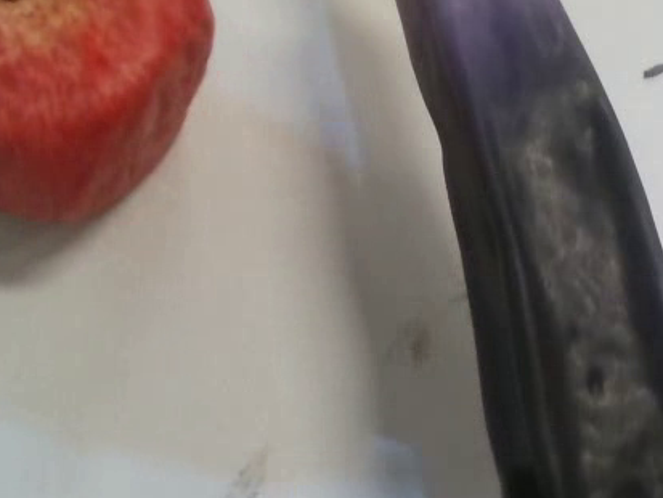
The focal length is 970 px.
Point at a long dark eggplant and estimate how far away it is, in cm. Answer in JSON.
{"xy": [588, 373], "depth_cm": 16.3}
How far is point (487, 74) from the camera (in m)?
0.17
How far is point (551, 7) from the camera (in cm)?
17.4
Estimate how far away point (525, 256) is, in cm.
16.4
